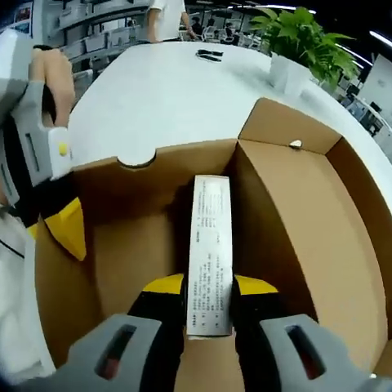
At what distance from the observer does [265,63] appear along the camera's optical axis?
0.748 m

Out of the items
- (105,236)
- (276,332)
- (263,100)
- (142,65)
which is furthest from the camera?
(142,65)

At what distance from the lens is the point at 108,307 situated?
0.415ft

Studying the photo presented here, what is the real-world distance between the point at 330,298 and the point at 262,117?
13.9cm

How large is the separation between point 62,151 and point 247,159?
0.414ft

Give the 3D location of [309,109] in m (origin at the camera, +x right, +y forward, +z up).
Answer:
(0.369, 0.422, 0.287)

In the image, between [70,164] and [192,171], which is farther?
[192,171]

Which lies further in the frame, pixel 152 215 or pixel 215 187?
pixel 152 215

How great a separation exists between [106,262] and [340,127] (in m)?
0.715

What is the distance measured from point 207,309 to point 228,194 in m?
0.082

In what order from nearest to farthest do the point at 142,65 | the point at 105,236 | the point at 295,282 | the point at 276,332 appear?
the point at 276,332 < the point at 295,282 < the point at 105,236 < the point at 142,65

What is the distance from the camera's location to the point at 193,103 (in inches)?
12.97

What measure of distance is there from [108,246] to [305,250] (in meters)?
0.176

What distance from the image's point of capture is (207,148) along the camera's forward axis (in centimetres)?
12.3

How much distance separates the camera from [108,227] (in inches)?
6.71

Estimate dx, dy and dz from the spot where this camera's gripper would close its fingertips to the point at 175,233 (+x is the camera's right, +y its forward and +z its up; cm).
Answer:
(-3.9, 5.0, 1.9)

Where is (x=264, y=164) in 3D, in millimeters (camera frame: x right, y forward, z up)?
(49, 117, 23)

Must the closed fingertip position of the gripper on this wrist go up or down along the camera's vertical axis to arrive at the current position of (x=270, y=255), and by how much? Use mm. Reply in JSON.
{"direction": "up", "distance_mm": 19}

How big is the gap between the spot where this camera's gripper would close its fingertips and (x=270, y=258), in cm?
4.3

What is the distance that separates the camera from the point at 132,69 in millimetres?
474

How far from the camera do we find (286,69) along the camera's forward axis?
14.75 inches

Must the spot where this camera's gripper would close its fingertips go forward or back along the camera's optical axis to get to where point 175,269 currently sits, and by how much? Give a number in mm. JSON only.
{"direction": "forward", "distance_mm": 30}

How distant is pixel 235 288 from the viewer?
89 millimetres

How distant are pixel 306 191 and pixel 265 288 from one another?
82mm

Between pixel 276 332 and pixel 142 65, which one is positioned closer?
pixel 276 332

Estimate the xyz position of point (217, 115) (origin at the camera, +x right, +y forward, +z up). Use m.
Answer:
(0.041, 0.311, 0.158)

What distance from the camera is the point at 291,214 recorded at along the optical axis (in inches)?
3.81
